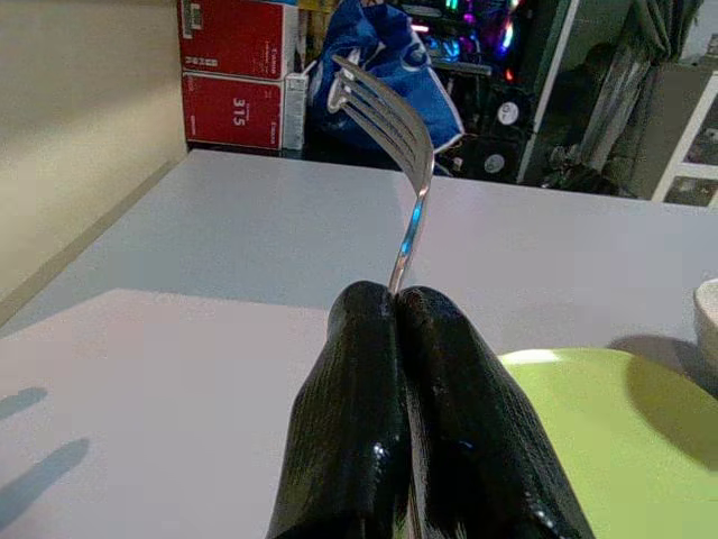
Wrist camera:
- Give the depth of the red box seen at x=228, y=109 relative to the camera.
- 696 mm.
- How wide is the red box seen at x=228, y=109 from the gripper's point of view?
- 97 mm.
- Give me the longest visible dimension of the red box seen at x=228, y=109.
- 145 mm.
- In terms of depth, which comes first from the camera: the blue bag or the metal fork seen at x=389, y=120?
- The metal fork.
